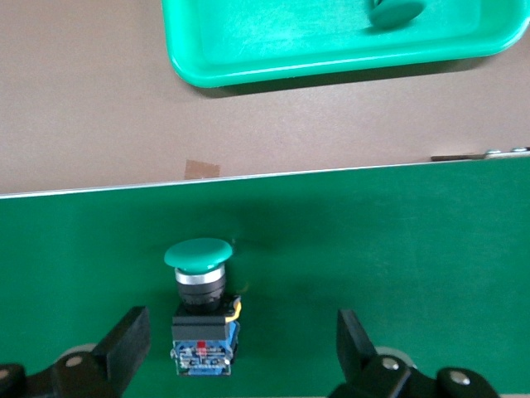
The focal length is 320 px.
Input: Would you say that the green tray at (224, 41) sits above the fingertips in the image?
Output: Yep.
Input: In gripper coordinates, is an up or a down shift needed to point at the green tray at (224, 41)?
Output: Up.
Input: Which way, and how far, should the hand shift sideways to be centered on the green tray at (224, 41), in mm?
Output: Left 23 millimeters.
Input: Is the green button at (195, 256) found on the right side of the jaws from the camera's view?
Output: Nope.
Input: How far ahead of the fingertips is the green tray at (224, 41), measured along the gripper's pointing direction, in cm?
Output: 11.3 centimeters.
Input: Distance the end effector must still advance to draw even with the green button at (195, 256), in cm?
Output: 2.0 centimeters.
